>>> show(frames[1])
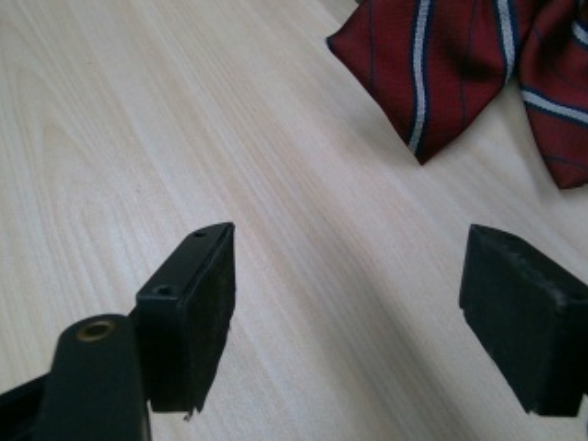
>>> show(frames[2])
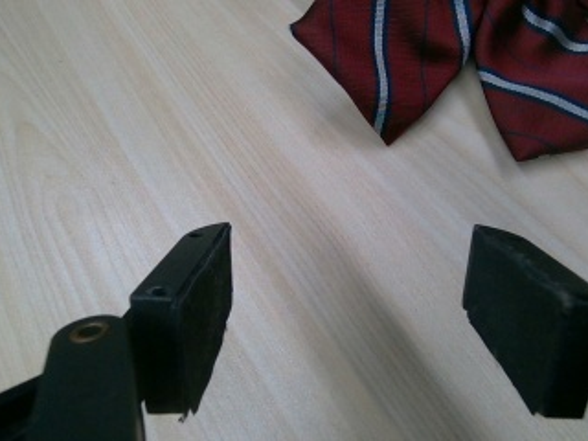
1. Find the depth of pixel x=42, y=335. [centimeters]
16.6
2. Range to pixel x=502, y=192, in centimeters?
15.6
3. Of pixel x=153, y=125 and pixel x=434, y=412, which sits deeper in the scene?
pixel x=153, y=125
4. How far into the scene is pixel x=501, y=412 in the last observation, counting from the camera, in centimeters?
13.3
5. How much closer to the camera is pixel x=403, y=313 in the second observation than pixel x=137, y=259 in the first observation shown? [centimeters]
2.3
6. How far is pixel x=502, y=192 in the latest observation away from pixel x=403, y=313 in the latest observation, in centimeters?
6.3
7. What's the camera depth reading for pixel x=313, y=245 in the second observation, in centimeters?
16.1
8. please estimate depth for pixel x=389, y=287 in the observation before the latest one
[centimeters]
15.0
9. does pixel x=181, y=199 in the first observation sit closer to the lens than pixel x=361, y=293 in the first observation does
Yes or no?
No.
